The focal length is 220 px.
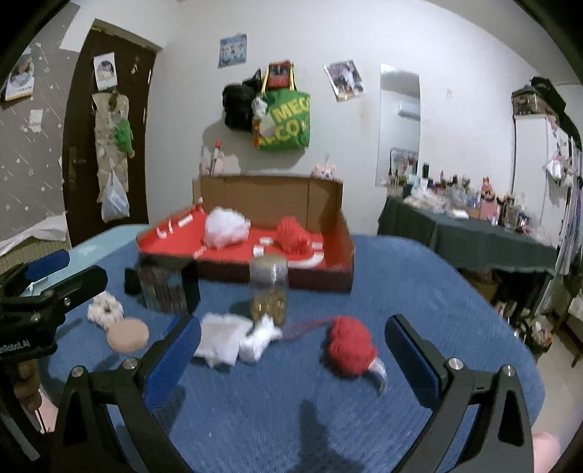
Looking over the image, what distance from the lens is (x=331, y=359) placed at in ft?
0.654

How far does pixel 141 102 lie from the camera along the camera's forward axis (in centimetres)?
114.5

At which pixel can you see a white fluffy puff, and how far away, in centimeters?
(226, 227), 41.3 centimeters

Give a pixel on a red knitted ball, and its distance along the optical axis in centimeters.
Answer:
[292, 234], 42.1 centimeters

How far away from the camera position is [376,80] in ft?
3.470

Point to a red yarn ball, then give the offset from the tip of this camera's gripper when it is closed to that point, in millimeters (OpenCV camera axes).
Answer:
(351, 344), offset (52, 46, 54)

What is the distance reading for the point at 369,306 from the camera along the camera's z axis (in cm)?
28.5

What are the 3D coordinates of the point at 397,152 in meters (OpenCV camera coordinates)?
(0.688, -0.654, 1.236)

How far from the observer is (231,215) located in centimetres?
42.5

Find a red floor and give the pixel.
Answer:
(331, 257)

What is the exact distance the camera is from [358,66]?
1.033 metres

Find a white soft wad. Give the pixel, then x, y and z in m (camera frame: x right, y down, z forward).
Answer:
(237, 342), at (-0.049, 0.080, 0.184)

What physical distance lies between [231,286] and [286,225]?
0.585 ft

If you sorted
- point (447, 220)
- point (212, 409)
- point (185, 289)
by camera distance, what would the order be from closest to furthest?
point (212, 409), point (185, 289), point (447, 220)

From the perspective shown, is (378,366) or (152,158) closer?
(378,366)

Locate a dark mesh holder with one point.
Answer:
[164,287]

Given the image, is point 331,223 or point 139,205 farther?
point 139,205

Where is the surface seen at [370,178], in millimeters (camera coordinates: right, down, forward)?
(503, -480, 1327)

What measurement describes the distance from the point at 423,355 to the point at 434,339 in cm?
19.8

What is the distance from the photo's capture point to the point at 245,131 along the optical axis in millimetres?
1219

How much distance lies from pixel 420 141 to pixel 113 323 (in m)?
1.674

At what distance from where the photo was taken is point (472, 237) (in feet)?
2.366

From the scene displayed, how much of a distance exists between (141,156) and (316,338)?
1854 millimetres
